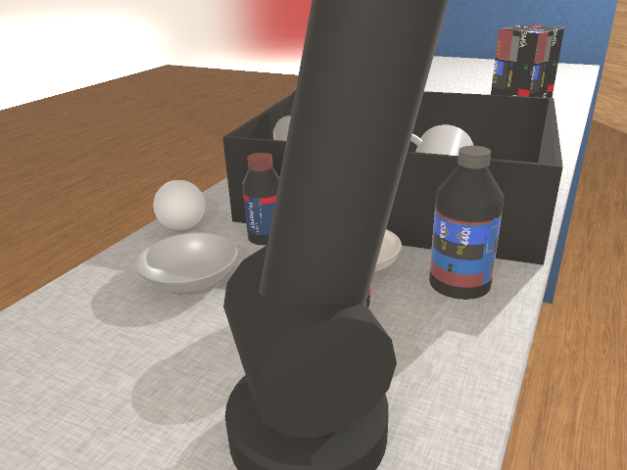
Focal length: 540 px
deeper of the bowl located at (x=187, y=261) and the bottle located at (x=466, y=227):
The bowl.
Euclidean distance the bottle located at (x=466, y=227) to the surface at (x=230, y=374):
26.3 cm.
the surface at (x=230, y=374) camera depth:
47.6 cm.
distance camera to the ball located at (x=178, y=205):
68.4 cm.
